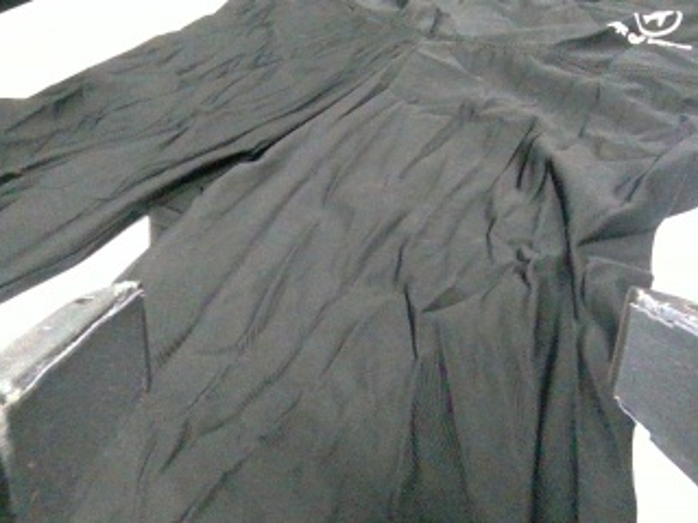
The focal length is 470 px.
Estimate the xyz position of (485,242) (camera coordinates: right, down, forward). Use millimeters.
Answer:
(52, -7, 183)

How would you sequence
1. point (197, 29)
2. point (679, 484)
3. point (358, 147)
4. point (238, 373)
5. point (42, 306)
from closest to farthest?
point (679, 484), point (238, 373), point (42, 306), point (358, 147), point (197, 29)

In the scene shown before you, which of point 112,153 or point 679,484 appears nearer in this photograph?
point 679,484

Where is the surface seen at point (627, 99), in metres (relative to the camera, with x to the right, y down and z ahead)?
(0.130, -0.076, 0.227)

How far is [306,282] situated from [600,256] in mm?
106

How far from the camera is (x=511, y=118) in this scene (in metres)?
0.23

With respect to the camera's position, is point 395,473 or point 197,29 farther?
point 197,29

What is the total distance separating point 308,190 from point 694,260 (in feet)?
0.49

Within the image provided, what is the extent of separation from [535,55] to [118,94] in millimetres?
255

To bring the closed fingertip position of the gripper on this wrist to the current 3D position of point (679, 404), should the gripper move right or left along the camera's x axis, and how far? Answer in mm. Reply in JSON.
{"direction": "right", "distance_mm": 48}

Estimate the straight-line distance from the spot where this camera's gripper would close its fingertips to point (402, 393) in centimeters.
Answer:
5.0

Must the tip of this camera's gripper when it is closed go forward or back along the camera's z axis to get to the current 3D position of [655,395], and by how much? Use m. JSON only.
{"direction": "back", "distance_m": 0.032}

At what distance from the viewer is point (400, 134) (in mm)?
234

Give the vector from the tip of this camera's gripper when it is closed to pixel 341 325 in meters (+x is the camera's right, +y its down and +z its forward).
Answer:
(-0.007, 0.014, 0.055)

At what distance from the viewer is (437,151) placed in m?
0.22

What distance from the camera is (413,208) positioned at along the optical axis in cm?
20.0

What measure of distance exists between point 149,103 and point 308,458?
0.804 feet

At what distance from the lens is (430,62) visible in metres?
0.27

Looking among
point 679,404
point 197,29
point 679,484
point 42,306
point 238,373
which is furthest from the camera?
point 197,29

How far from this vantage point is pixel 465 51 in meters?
0.27

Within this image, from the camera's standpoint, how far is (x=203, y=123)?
0.863 ft

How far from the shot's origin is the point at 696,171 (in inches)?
7.52

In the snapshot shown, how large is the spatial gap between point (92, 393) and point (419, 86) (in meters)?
0.23

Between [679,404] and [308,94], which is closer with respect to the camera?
[679,404]

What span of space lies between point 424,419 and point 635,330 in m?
0.07

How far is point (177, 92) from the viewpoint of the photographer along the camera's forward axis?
11.54 inches

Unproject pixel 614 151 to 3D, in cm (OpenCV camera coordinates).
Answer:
(11.4, -4.7, 20.8)
